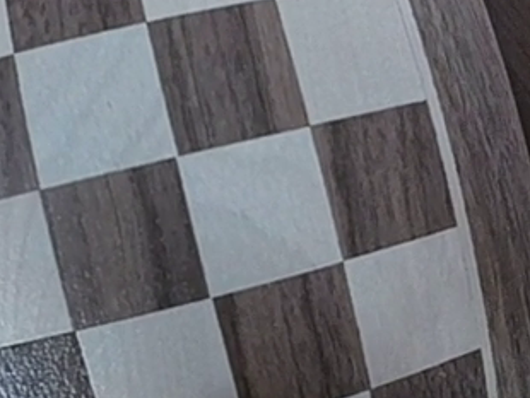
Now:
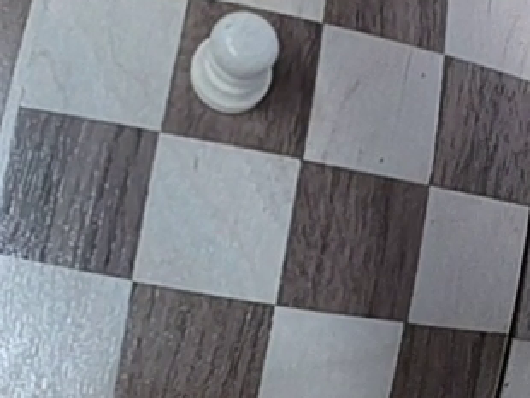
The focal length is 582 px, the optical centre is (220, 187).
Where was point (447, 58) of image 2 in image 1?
out of view
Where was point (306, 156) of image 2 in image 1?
out of view
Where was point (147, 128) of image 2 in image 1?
out of view
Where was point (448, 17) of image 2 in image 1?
out of view
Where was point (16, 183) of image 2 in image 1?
out of view
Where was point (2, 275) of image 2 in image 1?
out of view
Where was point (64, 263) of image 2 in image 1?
out of view
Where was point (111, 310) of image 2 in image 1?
out of view
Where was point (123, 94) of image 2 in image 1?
out of view
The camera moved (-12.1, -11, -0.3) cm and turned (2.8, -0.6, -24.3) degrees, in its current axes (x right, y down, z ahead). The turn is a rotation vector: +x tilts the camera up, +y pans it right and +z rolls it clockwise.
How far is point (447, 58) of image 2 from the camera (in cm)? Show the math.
Same point in image 1: out of view, so can't triangulate
Depth by eye ≈ 12.5 cm
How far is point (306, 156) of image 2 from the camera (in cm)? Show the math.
Same point in image 1: out of view, so can't triangulate
Depth by eye ≈ 12.0 cm
